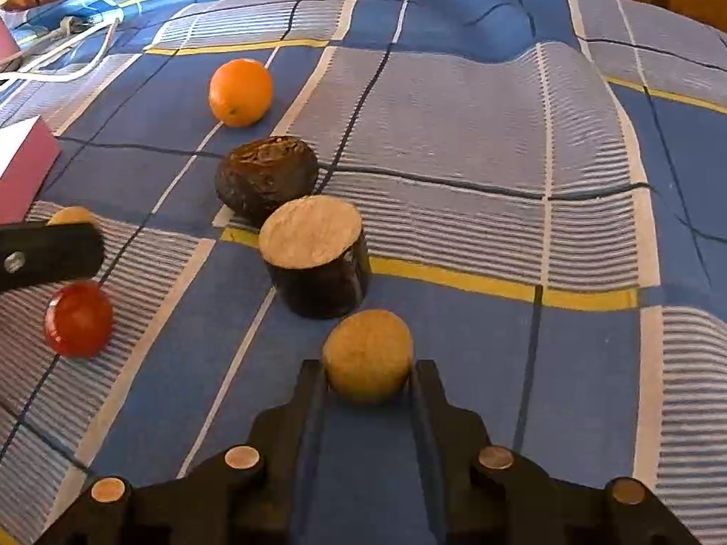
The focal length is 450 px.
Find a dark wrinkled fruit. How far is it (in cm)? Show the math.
Position in the image: (267, 179)
Edge pixels: (223, 202), (311, 146)
Size in the image = √((311 - 223)² + (202 - 146)²) = 104 px
Real size ≈ 4.3 cm
Depth = focal length · real size / size in the image = 450 · 4.3 / 104 = 18.6 cm
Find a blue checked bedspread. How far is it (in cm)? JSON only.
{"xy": [666, 213], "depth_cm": 14.3}
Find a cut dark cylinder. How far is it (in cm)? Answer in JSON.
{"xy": [316, 265], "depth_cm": 13.4}
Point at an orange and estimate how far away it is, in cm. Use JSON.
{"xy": [240, 92], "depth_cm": 21.1}
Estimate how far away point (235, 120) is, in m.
0.220
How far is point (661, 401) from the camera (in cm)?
11.1
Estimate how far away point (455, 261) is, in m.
0.161
